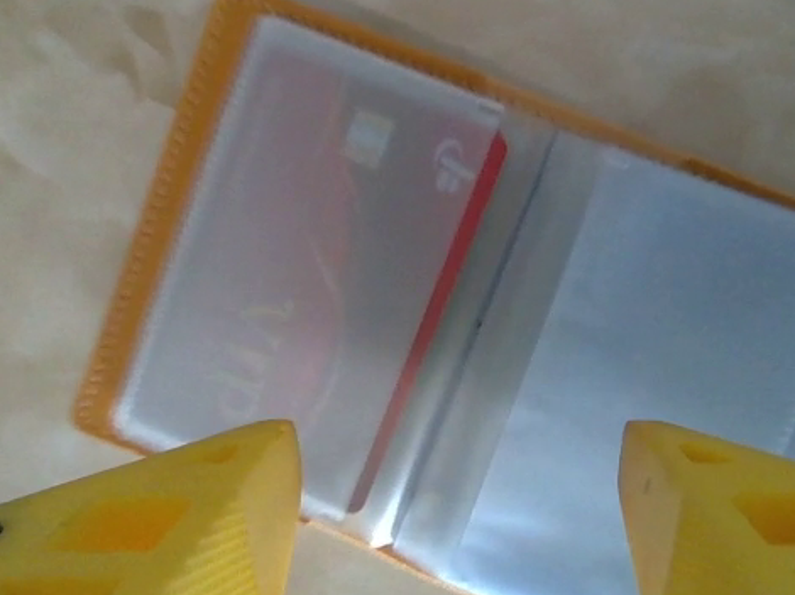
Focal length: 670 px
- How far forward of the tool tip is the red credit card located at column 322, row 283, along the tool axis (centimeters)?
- About 5 centimeters, forward only.
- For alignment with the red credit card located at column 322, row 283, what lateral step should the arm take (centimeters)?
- It's 3 centimeters to the left.
